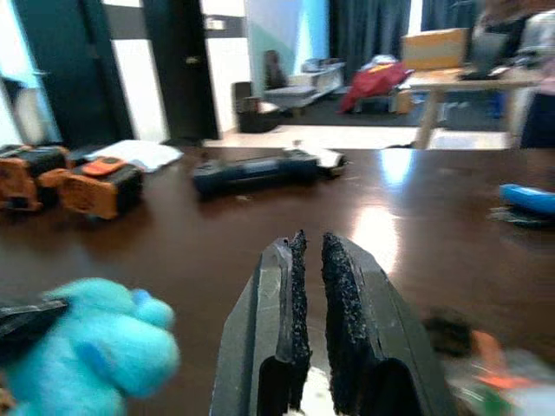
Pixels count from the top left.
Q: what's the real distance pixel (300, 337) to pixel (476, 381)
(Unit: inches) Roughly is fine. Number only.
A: 7
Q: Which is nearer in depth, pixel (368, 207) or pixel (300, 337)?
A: pixel (300, 337)
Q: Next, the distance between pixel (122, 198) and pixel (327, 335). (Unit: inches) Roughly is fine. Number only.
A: 19
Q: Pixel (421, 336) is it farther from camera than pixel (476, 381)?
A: No.
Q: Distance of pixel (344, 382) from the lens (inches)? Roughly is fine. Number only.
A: 3
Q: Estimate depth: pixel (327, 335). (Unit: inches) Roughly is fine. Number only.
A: 4
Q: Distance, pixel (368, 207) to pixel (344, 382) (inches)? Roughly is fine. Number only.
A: 16
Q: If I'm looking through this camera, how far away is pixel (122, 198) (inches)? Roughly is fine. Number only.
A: 20
